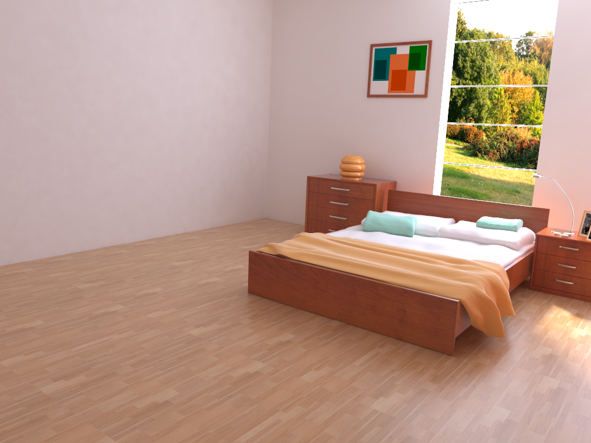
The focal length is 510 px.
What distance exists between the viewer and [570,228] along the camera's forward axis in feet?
13.9

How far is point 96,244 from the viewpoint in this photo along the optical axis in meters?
4.46

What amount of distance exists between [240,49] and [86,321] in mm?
3600

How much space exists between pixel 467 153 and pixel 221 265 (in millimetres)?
3994

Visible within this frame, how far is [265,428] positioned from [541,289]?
2669 millimetres

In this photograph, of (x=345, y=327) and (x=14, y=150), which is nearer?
(x=345, y=327)

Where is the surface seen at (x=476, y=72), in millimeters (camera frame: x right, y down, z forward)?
(2282, -1882, 6457)

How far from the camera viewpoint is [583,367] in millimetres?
2571

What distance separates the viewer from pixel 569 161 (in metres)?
4.18

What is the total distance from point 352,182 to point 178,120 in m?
1.79

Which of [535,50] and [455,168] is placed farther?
[455,168]

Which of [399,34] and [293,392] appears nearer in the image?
[293,392]

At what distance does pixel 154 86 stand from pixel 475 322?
3491mm

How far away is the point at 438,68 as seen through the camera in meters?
4.73

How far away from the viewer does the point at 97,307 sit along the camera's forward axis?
10.2 ft

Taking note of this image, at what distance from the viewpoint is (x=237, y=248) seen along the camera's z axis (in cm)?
469

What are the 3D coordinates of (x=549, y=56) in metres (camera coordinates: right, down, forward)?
(2.99, -1.95, 6.02)

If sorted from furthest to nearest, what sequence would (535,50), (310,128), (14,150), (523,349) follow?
(535,50) → (310,128) → (14,150) → (523,349)

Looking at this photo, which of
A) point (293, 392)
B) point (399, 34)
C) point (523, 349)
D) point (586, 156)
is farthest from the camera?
point (399, 34)

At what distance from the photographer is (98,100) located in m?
4.28

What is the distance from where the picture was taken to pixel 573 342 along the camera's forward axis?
2874 mm

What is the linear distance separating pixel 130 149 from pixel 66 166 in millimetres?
617

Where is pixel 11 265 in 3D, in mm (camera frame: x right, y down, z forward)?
(-2149, 334, 3869)
